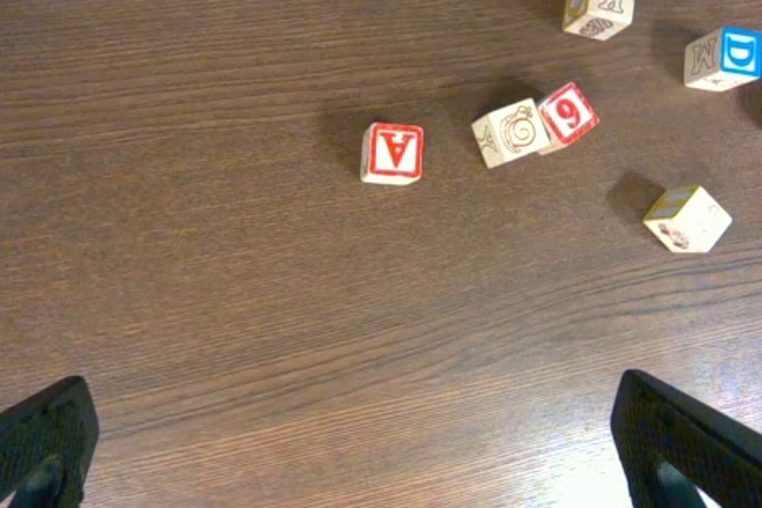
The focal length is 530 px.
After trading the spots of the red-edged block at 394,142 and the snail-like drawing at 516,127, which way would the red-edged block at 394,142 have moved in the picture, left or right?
Right.

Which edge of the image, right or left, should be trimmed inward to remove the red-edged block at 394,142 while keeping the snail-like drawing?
Left.

